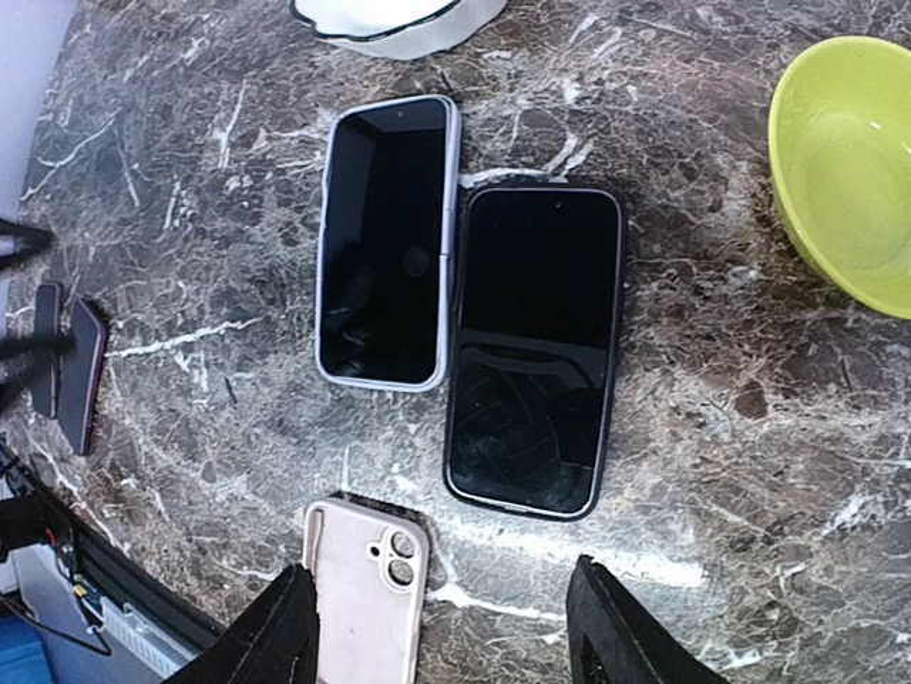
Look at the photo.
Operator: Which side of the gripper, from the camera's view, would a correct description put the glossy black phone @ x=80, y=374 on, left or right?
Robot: Left.
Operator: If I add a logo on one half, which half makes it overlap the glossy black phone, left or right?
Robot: Left.
